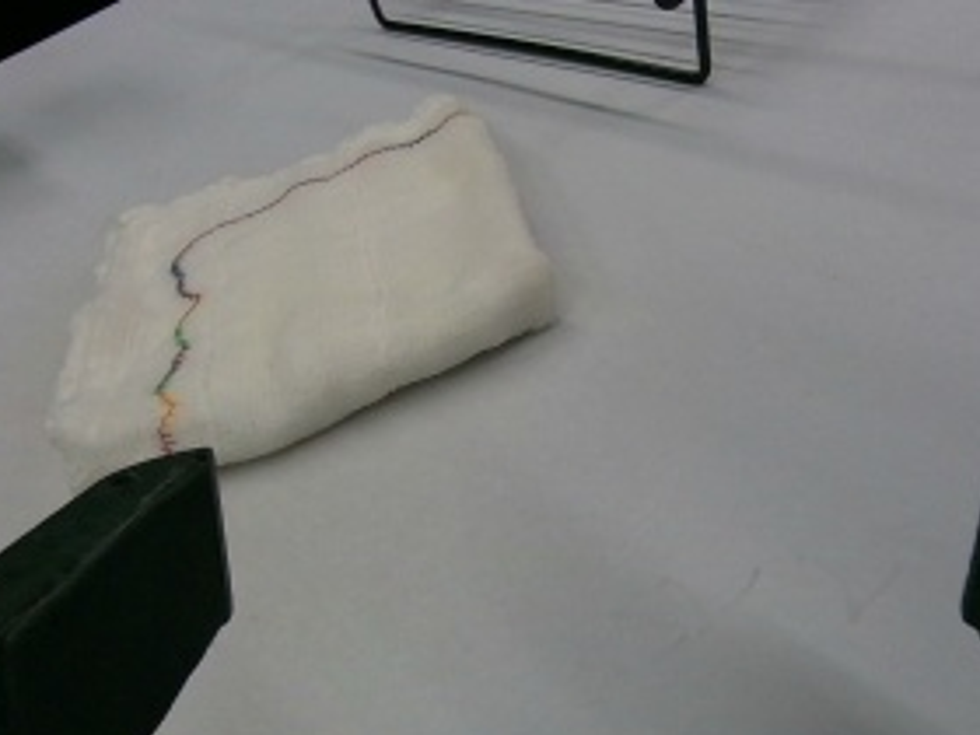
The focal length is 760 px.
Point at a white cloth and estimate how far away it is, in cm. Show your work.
Location: (362, 267)
Edges: (61, 383), (520, 211)
Size in the image = sqrt((520 - 61)^2 + (383 - 211)^2) = 490 px
True size: about 14.4 cm
Depth = focal length * true size / size in the image = 760 * 14.4 / 490 = 22.3 cm
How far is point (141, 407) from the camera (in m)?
0.204
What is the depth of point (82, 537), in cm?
7.0
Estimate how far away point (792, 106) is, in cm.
25.1
